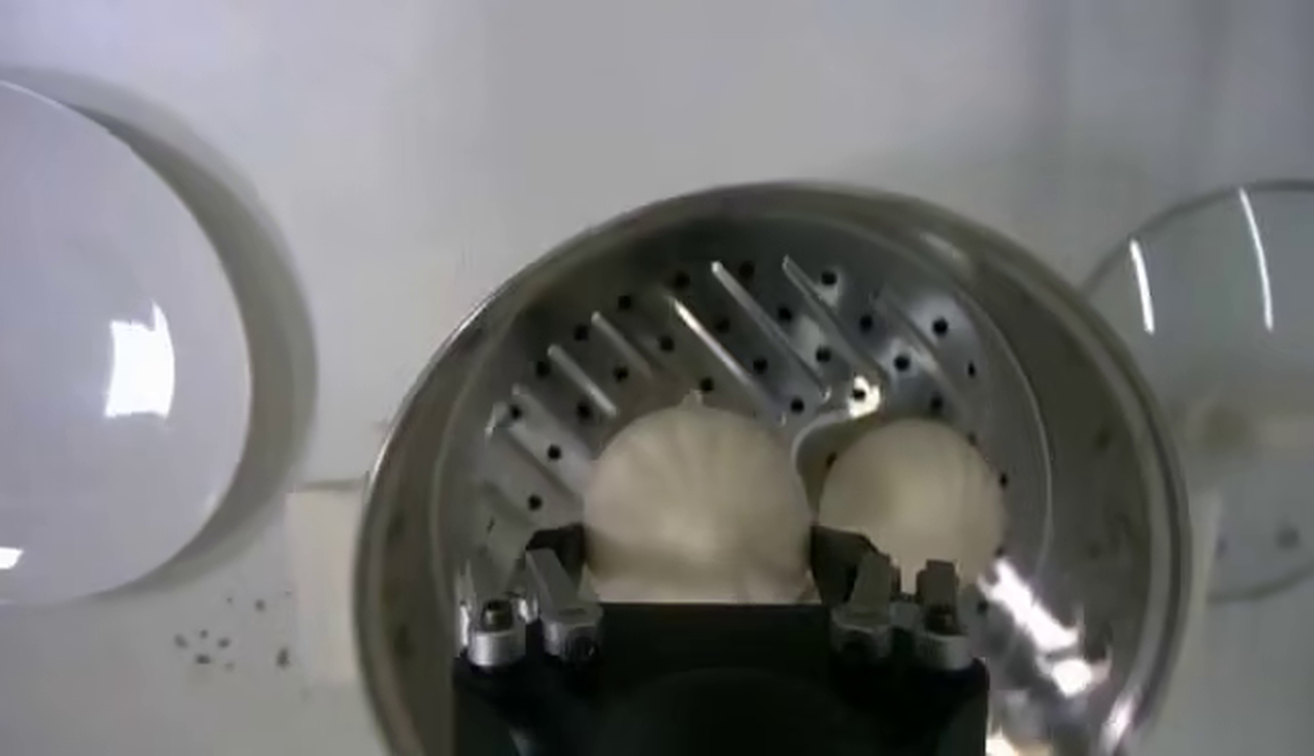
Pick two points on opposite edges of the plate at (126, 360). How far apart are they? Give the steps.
Actual size ≈ 27.3 cm
Opposite edges: (125, 144), (125, 584)
Size in pixels = 584 - 144 = 440 px
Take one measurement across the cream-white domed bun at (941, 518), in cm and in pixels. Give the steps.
Actual size ≈ 7.1 cm
Opposite edges: (851, 448), (992, 558)
Size in pixels = sqrt((992 - 851)^2 + (558 - 448)^2) = 179 px
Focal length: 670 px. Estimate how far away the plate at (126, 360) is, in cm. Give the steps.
Distance from the camera = focal length * actual size / size in pixels = 670 * 27.3 / 440 = 41.6 cm
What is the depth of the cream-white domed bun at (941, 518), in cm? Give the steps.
Distance from the camera = focal length * actual size / size in pixels = 670 * 7.1 / 179 = 26.6 cm
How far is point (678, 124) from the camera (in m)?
0.41
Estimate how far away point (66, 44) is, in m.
0.39
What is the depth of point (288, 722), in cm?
48.3
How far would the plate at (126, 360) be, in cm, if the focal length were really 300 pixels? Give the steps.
Distance from the camera = focal length * actual size / size in pixels = 300 * 27.3 / 440 = 18.6 cm
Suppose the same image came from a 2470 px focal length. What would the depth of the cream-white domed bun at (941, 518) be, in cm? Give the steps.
Distance from the camera = focal length * actual size / size in pixels = 2470 * 7.1 / 179 = 98.0 cm
